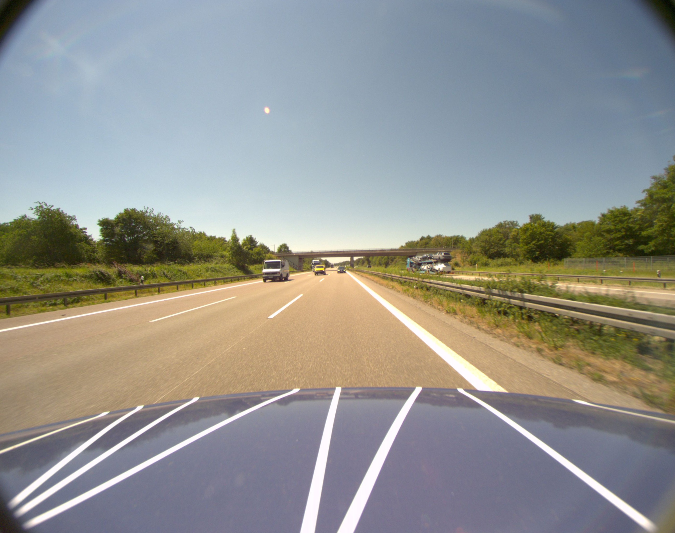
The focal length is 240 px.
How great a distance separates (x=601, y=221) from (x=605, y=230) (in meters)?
2.90

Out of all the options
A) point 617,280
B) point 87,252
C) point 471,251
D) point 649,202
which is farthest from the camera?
point 471,251

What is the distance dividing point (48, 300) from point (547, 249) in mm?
80583

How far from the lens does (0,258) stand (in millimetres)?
40864

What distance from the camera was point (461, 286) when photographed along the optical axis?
8147mm

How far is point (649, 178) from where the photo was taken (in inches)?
1100

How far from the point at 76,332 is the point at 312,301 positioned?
778 cm

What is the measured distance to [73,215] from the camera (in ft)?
150

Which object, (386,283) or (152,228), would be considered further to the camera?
(152,228)

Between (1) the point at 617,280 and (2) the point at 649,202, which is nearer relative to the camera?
(1) the point at 617,280

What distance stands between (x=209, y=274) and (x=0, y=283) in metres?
17.6

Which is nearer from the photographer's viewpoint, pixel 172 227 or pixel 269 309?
pixel 269 309

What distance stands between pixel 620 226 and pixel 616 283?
5243 cm

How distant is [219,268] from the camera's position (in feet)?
110

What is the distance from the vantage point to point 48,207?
40.5 metres

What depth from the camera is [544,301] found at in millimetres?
4954

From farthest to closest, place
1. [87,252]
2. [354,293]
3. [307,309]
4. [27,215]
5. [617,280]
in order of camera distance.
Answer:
[87,252], [27,215], [617,280], [354,293], [307,309]

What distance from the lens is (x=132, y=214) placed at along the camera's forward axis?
44992 mm

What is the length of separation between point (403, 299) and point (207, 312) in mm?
8398

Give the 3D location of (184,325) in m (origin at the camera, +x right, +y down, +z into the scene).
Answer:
(-4.78, 1.75, 7.35)

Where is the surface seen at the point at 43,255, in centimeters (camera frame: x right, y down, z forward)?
(-5291, -245, 4253)

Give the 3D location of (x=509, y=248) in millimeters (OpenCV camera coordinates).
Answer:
(44976, -5491, 62456)

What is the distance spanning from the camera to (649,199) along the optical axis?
2701 centimetres
